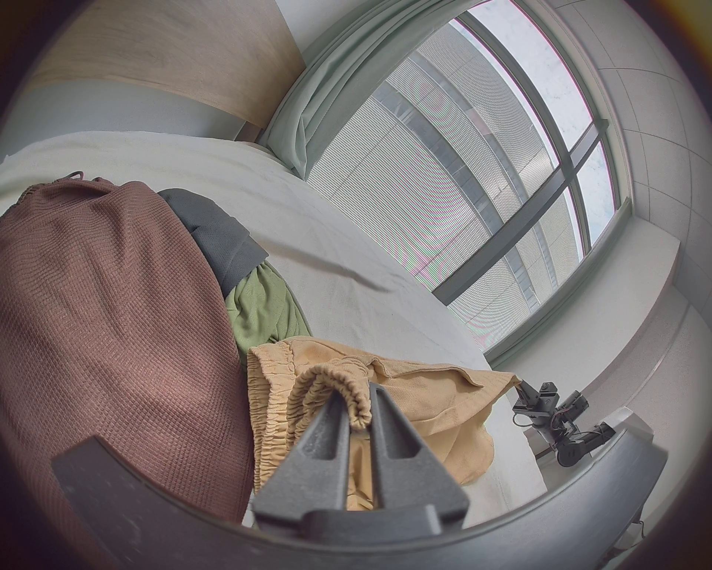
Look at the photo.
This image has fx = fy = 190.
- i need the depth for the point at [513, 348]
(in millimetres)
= 1513
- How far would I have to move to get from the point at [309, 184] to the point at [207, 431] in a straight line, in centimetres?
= 105.3
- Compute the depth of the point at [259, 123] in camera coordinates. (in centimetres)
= 66.9
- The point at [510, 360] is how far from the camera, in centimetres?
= 152.5
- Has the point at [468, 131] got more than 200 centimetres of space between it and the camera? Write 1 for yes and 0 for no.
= 0
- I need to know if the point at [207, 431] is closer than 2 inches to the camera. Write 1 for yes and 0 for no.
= 0
